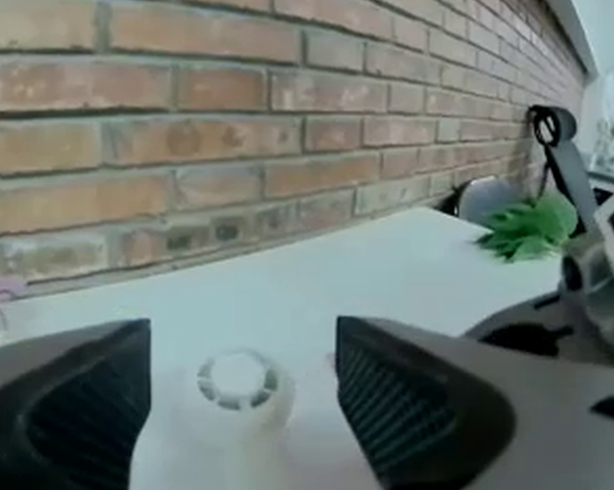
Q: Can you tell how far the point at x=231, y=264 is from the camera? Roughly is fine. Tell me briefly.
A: Its depth is about 389 mm.
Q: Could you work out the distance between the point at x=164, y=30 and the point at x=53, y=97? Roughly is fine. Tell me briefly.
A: ~128 mm
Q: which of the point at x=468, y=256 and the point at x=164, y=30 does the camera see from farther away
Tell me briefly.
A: That's the point at x=468, y=256.
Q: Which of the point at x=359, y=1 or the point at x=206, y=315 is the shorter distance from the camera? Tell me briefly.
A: It's the point at x=206, y=315.
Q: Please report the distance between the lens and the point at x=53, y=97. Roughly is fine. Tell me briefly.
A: 199 mm.
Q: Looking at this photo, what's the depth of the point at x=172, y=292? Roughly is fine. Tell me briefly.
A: 321 mm, roughly.
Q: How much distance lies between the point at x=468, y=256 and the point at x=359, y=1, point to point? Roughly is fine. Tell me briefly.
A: ~407 mm
